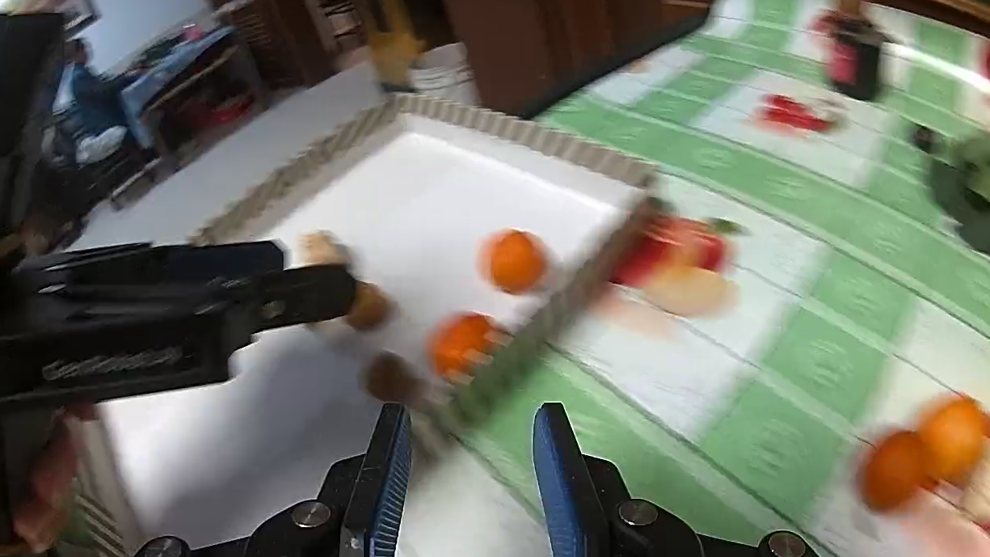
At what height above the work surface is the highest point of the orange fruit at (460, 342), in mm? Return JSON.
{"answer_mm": 31}
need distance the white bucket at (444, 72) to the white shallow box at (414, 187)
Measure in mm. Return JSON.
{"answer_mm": 1611}
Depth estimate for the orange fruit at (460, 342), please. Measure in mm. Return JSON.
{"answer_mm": 198}
